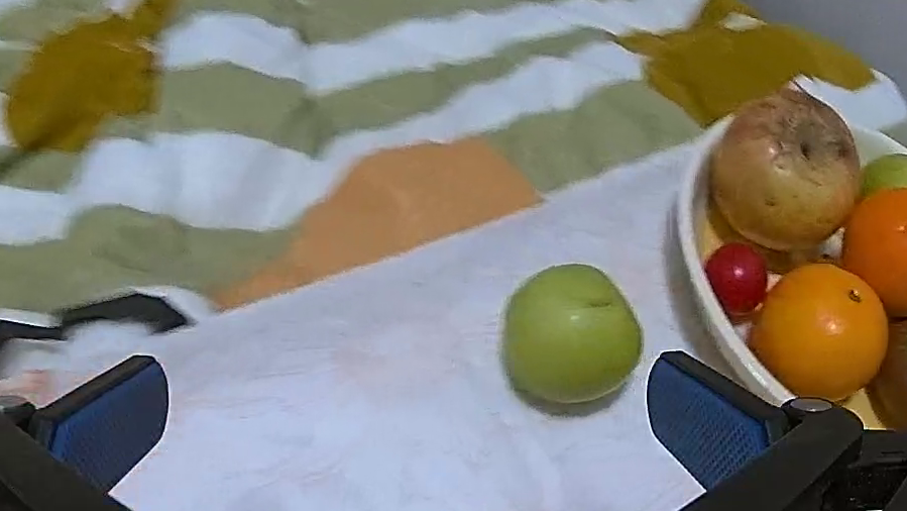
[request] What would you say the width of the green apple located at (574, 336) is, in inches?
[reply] 2.0 in
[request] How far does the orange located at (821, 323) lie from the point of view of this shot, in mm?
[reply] 256 mm
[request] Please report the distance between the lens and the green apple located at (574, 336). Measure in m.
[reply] 0.255 m
